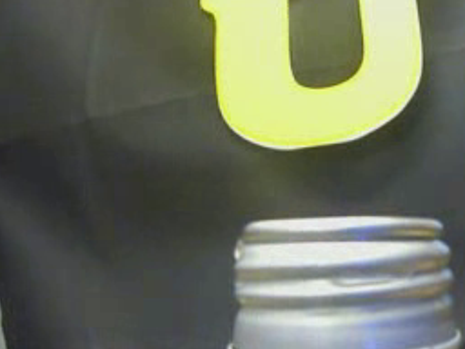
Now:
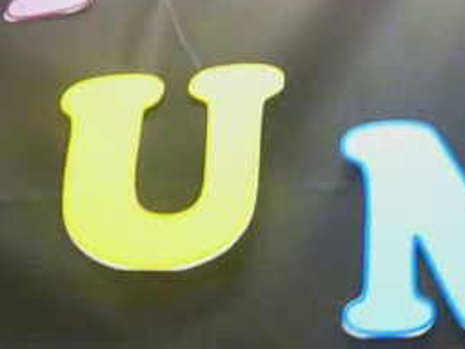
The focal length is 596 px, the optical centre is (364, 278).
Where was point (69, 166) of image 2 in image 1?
[219, 58]
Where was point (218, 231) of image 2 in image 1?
[388, 95]
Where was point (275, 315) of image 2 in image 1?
[456, 180]
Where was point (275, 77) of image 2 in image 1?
out of view
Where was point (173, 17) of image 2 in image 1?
out of view
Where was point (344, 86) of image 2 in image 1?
out of view
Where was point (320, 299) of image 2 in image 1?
out of view
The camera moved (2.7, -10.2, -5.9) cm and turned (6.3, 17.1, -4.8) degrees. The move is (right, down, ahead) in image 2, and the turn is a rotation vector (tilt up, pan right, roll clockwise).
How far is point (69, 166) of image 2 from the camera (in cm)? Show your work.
Same point in image 1: (219, 58)
Lens distortion: too large to triangulate
Estimated depth ≈ 72.8 cm
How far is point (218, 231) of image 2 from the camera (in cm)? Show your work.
Same point in image 1: (388, 95)
Lens distortion: too large to triangulate
Estimated depth ≈ 70.8 cm
